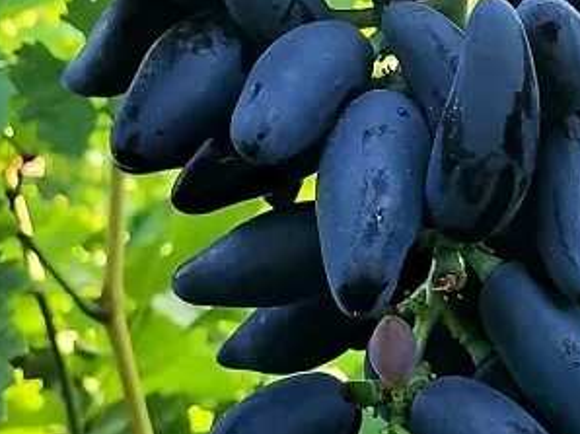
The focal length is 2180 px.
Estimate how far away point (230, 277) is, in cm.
47.8
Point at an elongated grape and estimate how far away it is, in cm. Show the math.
Location: (485, 129)
Endpoints: (468, 240), (505, 2)
Span in the image = √((505 − 468)² + (240 − 2)²) = 241 px
Real span ≈ 4.9 cm
Depth = focal length × real span ÷ span in the image = 2180 × 4.9 ÷ 241 = 44.3 cm
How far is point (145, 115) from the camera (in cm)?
47.9
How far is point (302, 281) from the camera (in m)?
0.478
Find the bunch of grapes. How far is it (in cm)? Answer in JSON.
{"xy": [464, 152], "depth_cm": 44.0}
